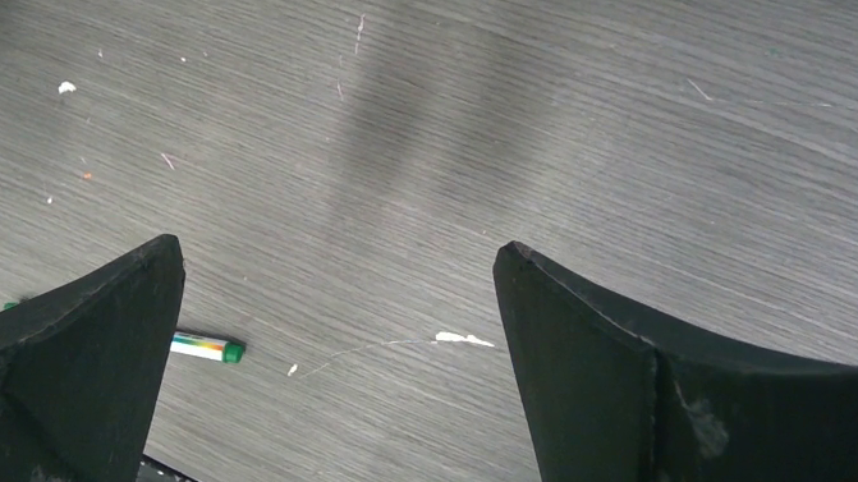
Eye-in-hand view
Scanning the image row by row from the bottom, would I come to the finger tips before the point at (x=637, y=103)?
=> yes
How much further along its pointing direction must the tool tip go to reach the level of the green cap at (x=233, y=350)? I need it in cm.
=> 3.6
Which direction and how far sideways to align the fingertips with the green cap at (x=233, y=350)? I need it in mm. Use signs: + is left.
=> 56
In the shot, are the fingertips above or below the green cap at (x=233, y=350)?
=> above
